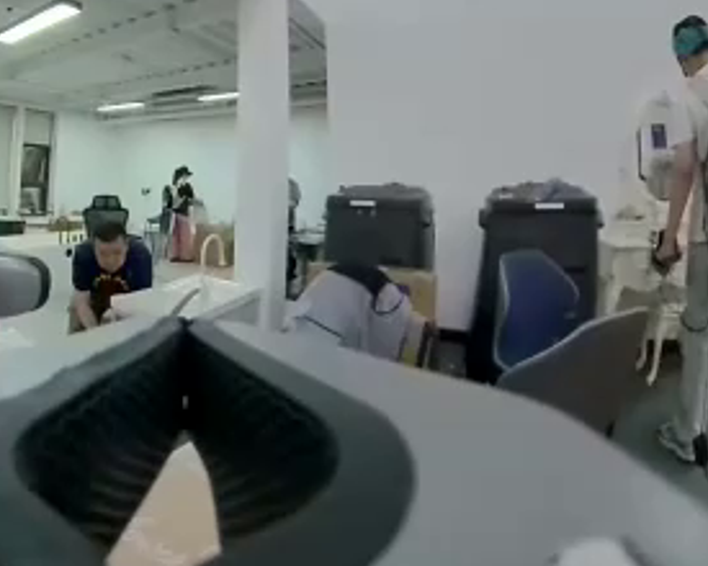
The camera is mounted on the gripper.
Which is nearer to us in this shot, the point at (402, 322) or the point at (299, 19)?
point at (402, 322)

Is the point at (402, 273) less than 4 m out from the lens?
yes

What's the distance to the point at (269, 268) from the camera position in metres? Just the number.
2.1

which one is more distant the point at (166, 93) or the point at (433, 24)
point at (166, 93)

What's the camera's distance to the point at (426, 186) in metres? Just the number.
2.7

